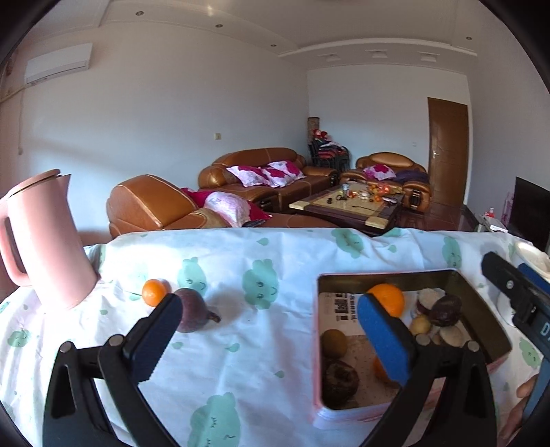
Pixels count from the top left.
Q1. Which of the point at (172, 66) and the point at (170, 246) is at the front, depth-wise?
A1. The point at (170, 246)

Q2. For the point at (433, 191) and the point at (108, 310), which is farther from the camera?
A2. The point at (433, 191)

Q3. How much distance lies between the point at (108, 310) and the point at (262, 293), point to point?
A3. 0.220 m

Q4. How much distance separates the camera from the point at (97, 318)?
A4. 0.196 m

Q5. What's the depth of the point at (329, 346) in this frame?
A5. 0.163 m

